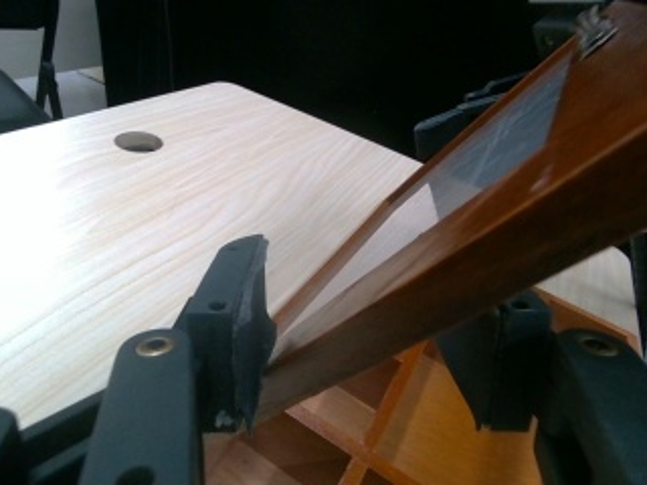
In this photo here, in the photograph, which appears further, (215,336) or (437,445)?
(437,445)

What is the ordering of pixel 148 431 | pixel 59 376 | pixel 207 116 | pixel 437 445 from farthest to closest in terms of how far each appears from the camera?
1. pixel 207 116
2. pixel 437 445
3. pixel 59 376
4. pixel 148 431

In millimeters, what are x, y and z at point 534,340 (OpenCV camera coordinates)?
(36, 17, 75)

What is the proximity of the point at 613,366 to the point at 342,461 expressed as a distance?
0.155m

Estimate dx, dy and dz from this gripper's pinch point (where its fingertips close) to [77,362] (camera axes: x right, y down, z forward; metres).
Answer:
(-0.148, 0.063, 0.134)

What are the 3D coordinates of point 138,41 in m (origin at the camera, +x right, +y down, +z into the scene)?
(-0.579, -0.630, 1.336)

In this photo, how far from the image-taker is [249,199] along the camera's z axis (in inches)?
16.84

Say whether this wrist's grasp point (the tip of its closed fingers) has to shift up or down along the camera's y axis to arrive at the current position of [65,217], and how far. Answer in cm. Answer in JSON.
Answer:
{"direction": "up", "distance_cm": 2.7}

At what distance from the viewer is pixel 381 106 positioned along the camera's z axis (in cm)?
114.9

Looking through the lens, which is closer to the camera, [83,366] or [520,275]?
[520,275]

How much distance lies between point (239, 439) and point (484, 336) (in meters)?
0.193

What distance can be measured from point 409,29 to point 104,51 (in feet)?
2.938

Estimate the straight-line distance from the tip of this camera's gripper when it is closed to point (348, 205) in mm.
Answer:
355

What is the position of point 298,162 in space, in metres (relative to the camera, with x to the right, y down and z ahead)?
(-0.030, -0.094, 0.517)

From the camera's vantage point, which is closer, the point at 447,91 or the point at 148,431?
the point at 148,431

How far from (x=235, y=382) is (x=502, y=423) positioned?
49mm

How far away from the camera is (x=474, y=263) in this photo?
2.28 inches

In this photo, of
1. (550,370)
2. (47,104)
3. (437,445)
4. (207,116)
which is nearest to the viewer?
(550,370)

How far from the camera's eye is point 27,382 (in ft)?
0.753

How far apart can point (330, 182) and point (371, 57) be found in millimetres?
736

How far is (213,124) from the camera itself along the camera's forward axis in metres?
0.546

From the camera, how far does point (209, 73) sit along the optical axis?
139.4 cm

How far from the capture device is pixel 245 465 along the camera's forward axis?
223 mm

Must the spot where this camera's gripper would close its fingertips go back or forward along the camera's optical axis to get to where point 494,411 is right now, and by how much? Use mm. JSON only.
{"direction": "back", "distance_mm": 33}

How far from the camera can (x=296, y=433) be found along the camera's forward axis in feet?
0.666

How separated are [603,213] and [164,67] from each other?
162.9 centimetres

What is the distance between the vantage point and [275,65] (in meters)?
1.251
